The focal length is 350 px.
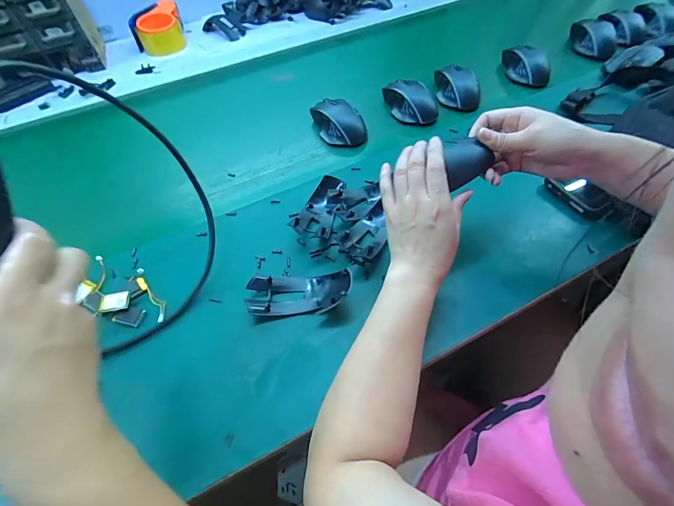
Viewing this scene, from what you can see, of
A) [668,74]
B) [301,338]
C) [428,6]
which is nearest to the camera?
[301,338]

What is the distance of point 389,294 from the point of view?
13.06 inches

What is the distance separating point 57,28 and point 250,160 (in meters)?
0.482

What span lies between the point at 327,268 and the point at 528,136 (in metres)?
0.253

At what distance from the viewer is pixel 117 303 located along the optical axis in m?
0.391

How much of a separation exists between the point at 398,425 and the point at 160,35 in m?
0.887

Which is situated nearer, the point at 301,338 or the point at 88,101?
the point at 301,338

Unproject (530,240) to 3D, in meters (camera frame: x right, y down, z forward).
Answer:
(0.247, -0.016, 0.445)

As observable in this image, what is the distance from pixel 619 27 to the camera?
0.678m

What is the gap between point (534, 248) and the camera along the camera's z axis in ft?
1.447

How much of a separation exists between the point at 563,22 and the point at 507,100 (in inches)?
19.58

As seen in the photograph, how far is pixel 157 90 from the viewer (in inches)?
25.98

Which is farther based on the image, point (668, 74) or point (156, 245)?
point (668, 74)

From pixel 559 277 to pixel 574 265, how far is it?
2.7 cm

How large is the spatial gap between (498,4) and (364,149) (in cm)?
65.1

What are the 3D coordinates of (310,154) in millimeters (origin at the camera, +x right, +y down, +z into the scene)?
(-43, -158, 557)

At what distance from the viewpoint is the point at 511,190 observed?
0.481m

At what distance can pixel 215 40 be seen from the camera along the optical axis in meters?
0.782

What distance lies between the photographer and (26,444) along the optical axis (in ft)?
0.615

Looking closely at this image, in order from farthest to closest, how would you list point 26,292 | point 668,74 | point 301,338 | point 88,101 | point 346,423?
1. point 88,101
2. point 668,74
3. point 301,338
4. point 346,423
5. point 26,292

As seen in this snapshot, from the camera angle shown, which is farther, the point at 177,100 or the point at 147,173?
the point at 177,100

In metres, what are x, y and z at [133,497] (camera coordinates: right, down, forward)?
(-0.125, 0.151, 0.215)

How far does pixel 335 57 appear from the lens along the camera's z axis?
750 millimetres
